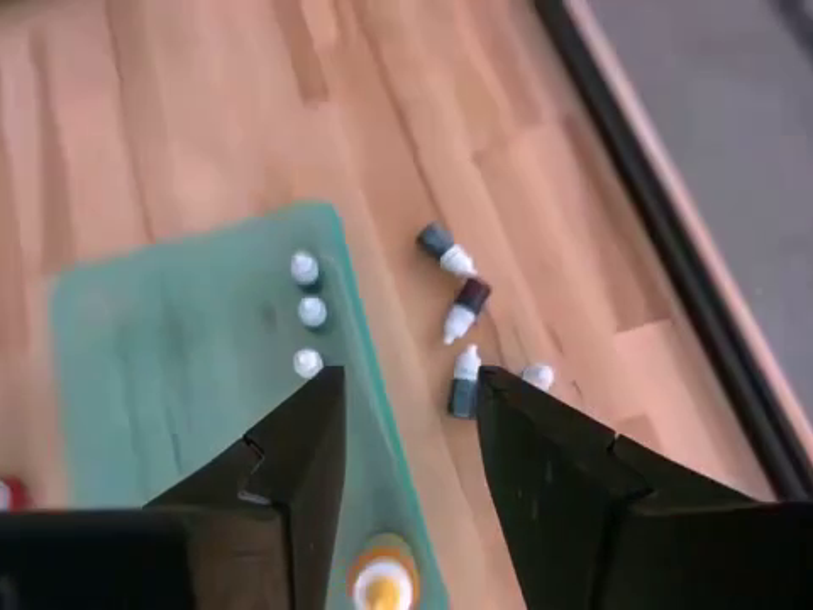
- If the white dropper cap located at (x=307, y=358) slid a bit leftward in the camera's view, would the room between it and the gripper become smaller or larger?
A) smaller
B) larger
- B
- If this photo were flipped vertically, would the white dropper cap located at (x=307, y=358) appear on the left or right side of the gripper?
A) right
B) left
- B
